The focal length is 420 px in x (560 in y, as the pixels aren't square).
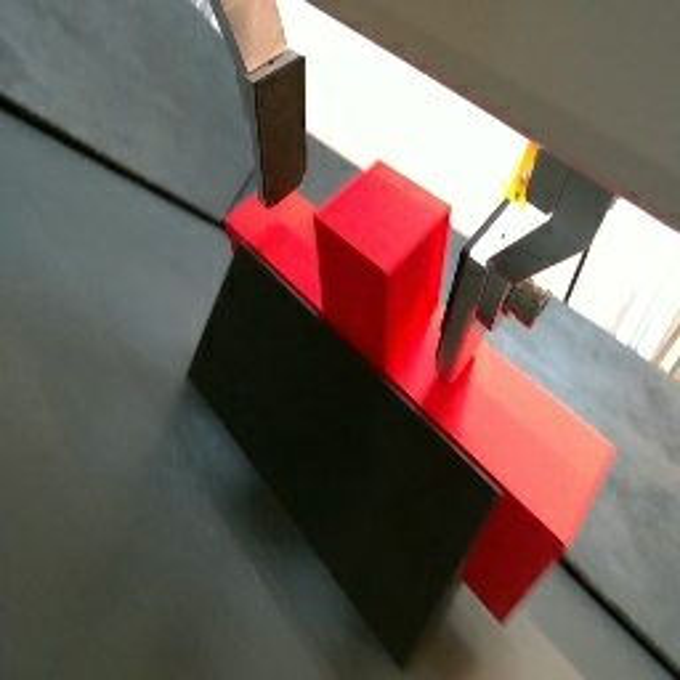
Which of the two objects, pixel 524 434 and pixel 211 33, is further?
pixel 211 33

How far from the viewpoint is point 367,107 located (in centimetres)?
105.6

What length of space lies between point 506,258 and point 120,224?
0.267 m

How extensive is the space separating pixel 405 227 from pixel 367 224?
11 millimetres

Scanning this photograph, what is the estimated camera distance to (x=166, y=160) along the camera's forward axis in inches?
17.29

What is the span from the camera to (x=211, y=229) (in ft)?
1.562

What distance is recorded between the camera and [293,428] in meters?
0.147

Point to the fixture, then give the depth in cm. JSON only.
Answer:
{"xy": [320, 479], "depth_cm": 14.0}

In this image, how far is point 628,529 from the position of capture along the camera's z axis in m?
0.306

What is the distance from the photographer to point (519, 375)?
0.437 feet

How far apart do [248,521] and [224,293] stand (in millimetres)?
73

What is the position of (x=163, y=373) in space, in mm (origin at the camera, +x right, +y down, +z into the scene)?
(-68, 9, 166)

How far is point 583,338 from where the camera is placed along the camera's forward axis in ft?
1.331

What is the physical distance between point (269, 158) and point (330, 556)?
105 millimetres

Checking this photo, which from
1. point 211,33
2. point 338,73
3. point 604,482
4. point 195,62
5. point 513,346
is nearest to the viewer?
point 604,482

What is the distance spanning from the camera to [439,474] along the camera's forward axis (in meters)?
0.120

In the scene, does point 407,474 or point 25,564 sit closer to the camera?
point 25,564

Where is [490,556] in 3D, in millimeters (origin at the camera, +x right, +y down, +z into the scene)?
(53, 53, 137)
